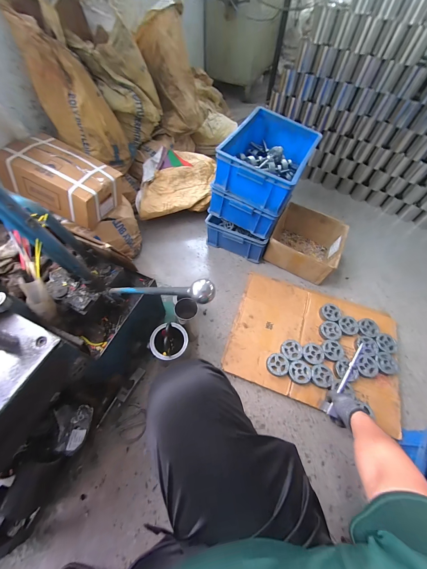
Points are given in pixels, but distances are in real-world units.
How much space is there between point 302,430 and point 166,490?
59.3 cm

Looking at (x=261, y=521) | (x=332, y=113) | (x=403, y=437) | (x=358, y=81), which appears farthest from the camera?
(x=332, y=113)

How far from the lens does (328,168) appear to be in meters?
1.416

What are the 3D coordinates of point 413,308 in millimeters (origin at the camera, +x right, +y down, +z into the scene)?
(875, 105, 1013)

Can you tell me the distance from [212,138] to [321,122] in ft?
2.106

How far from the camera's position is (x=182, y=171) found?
1207 mm

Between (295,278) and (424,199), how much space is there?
88.2 cm

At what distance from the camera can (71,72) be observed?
0.856m

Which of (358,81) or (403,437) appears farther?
(358,81)

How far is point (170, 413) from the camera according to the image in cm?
35.9

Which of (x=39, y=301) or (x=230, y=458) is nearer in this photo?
(x=230, y=458)

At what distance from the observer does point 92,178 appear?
871 millimetres

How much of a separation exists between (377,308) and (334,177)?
0.858 m

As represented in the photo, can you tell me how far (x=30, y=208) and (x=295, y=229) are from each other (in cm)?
112.2

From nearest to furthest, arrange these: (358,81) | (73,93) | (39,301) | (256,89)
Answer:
(39,301) < (73,93) < (358,81) < (256,89)

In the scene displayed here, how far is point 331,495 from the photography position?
27.84 inches

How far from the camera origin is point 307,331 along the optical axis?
95.5 centimetres

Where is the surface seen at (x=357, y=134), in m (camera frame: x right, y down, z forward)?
(0.757, -0.792, 1.221)

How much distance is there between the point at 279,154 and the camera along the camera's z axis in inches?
36.72

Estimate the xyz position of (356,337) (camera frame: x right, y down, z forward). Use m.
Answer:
(0.577, 0.213, 0.934)

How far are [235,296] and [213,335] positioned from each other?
0.663ft

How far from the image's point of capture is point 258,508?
1.081 ft

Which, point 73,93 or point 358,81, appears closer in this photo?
point 73,93
